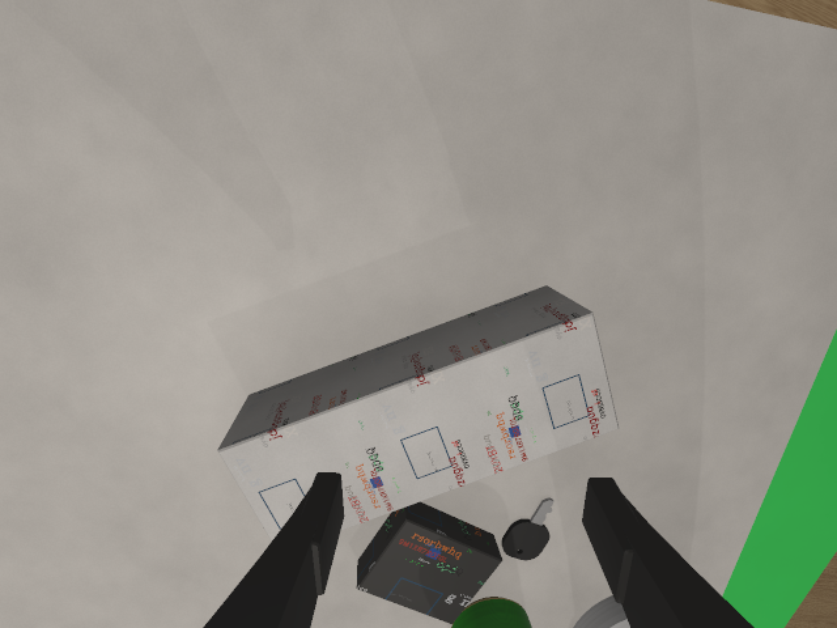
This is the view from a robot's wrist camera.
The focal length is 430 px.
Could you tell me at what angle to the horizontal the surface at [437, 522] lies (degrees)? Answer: 90
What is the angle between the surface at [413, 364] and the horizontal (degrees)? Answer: 90
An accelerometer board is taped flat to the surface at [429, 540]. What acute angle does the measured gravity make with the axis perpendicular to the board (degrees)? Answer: 0
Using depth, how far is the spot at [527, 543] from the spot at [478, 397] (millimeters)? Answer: 147
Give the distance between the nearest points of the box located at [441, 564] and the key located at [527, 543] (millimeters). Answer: 7
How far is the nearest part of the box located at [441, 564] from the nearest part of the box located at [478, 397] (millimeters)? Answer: 33
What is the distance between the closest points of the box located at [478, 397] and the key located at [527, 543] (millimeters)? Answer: 72
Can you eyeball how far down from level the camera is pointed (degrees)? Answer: 72
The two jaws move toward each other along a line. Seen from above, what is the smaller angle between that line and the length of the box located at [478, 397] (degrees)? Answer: 19
